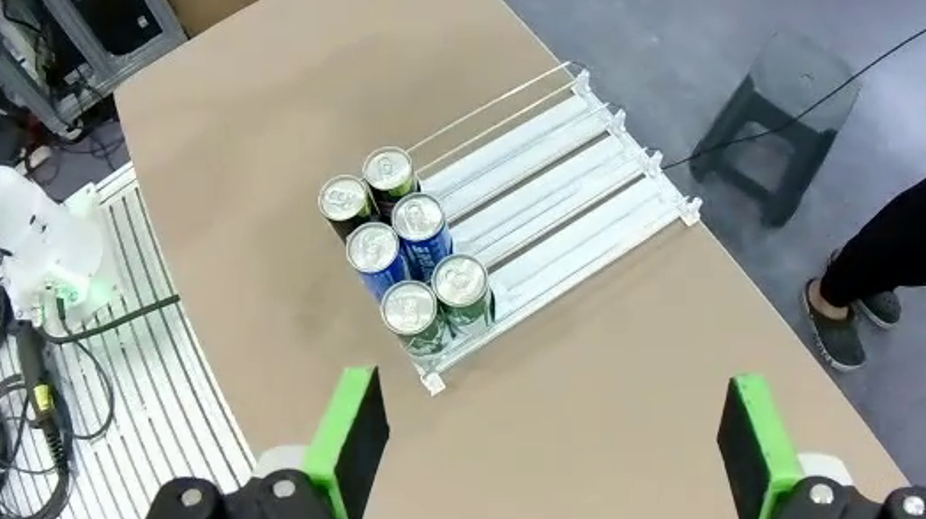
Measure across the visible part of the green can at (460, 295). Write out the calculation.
Actual size ≈ 4.7 cm
Endpoints: (442, 304), (488, 283)
Apparent size = sqrt((488 - 442)^2 + (304 - 283)^2) = 51 px
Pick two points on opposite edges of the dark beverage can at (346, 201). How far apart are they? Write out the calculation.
Actual size ≈ 5.3 cm
Endpoints: (325, 218), (366, 187)
Apparent size = sqrt((366 - 325)^2 + (218 - 187)^2) = 51 px
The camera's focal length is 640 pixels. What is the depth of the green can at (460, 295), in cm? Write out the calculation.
Depth = focal length * actual size / apparent size = 640 * 4.7 / 51 = 59.0 cm
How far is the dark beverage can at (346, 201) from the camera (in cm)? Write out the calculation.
Depth = focal length * actual size / apparent size = 640 * 5.3 / 51 = 66.5 cm
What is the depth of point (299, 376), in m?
0.67
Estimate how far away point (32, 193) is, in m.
0.70
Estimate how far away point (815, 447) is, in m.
0.65
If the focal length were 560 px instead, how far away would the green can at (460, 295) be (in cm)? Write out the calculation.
Depth = focal length * actual size / apparent size = 560 * 4.7 / 51 = 51.6 cm
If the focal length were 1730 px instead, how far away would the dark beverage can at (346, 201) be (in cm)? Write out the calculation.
Depth = focal length * actual size / apparent size = 1730 * 5.3 / 51 = 179.8 cm
